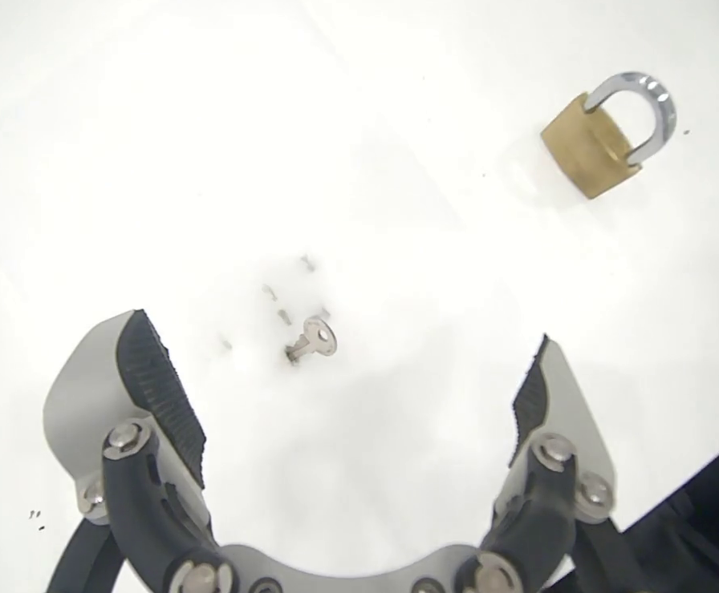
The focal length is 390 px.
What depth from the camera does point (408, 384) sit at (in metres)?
0.190

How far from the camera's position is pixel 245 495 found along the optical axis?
18.0cm

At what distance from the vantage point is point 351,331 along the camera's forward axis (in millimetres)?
191

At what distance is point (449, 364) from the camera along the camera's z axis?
0.192 m

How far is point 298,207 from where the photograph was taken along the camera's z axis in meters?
0.197

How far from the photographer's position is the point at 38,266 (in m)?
0.189

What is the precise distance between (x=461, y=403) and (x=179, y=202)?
0.174 m

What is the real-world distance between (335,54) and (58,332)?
0.660 feet

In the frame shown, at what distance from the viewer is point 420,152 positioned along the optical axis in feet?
0.669

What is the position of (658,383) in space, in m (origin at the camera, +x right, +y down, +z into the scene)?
(0.163, 0.047, 0.200)

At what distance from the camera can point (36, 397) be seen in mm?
183

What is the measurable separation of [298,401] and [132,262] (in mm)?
108

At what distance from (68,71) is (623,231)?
0.308 meters

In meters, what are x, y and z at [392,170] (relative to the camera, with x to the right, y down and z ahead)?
(0.017, -0.065, 0.202)

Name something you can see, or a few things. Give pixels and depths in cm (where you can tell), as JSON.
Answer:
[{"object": "small silver key", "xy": [313, 338]}, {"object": "brass padlock", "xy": [597, 152], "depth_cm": 18.1}, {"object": "white table", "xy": [113, 101], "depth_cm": 19.9}]
